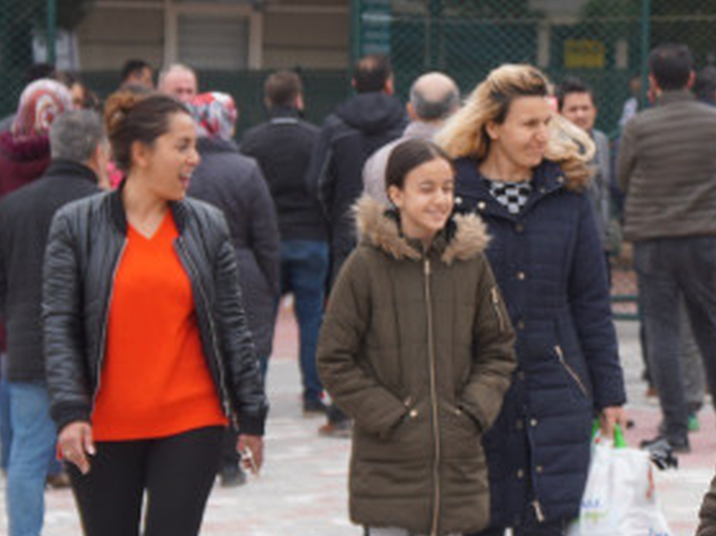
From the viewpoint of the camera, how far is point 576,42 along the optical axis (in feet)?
58.6

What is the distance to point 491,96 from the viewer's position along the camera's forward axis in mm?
7397

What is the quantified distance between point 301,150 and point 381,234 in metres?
6.98

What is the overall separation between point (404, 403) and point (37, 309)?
3033 millimetres

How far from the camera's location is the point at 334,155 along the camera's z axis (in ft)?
43.8

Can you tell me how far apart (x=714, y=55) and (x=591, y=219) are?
12.4 meters

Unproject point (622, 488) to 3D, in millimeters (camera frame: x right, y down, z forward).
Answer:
(774, 649, 7127)

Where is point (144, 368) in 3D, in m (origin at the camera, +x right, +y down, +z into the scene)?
(-0.62, 0.29, 7.20)

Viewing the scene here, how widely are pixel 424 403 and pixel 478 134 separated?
2.88ft

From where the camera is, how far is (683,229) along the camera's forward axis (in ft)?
41.0

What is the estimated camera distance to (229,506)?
11633 millimetres

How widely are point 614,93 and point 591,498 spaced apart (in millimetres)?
10943

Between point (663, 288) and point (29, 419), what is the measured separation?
3.88 meters

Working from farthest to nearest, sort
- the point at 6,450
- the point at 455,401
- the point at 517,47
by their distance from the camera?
the point at 517,47, the point at 6,450, the point at 455,401

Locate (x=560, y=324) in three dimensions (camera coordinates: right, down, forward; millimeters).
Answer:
(627, 176, 7533)

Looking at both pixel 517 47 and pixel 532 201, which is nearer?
pixel 532 201

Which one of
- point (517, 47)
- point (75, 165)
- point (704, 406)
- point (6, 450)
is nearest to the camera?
point (75, 165)

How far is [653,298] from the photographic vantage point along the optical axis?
12.7 m

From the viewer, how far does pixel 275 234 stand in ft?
39.5

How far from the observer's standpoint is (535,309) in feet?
24.5

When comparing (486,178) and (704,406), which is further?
(704,406)

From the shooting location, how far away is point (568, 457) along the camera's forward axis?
7.33 meters
